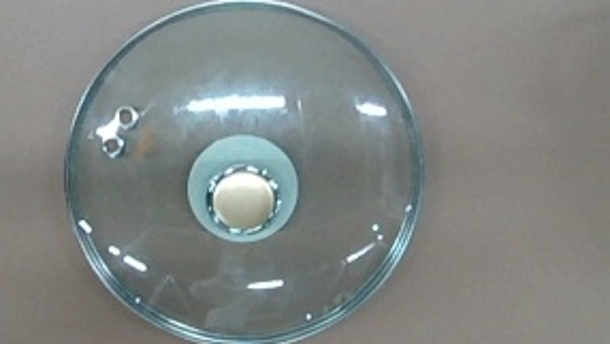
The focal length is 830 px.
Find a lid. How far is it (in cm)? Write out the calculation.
Pixel: (244, 150)
Endpoints: (118, 298), (367, 49)
Span in the image = sqrt((367 - 118)**2 + (298 - 49)**2) = 352 px
Actual span ~ 23.8 cm
Depth = focal length * actual span / span in the image = 830 * 23.8 / 352 = 56.1 cm
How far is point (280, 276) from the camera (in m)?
0.569
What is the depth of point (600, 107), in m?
0.550
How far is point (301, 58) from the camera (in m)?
0.545
